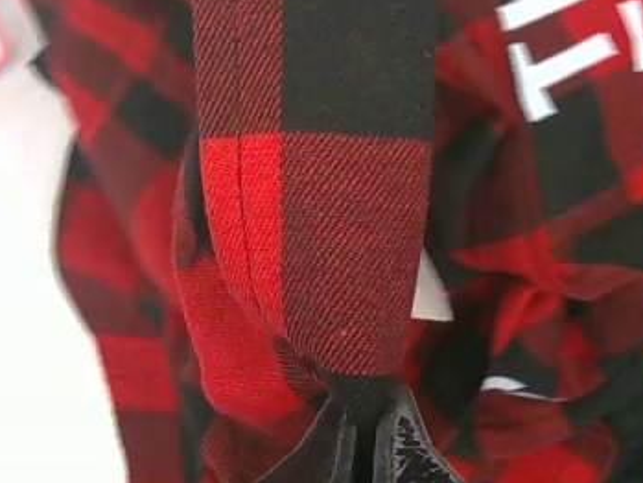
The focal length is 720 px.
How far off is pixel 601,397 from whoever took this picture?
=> Approximately 26 cm.
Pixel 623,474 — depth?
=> 33 cm, roughly.
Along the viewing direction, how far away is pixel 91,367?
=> The camera is 37 cm from pixel 91,367.
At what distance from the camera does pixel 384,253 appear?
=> Estimated at 12 cm.
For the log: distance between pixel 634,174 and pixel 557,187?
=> It comes to 3 cm.
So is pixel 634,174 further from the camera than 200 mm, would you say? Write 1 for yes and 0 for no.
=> 1
